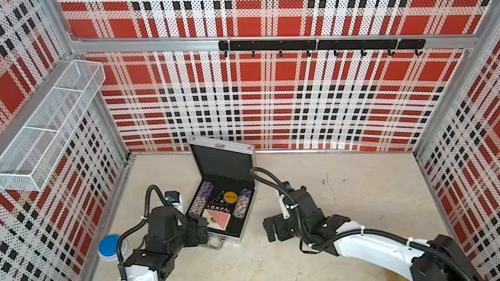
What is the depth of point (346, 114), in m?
1.16
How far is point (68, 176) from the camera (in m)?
0.92
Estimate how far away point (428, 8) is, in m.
0.85
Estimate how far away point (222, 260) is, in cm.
95.6
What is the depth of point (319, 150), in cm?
128.2
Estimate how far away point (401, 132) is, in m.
1.21
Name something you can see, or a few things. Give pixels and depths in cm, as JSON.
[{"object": "white wire mesh basket", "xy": [28, 163], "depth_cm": 69.3}]
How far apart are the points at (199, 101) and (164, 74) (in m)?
0.14
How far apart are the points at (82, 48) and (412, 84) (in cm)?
104.0
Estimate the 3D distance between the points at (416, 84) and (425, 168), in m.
0.36
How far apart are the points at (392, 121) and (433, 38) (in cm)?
32.1
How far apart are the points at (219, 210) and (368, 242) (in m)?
0.58
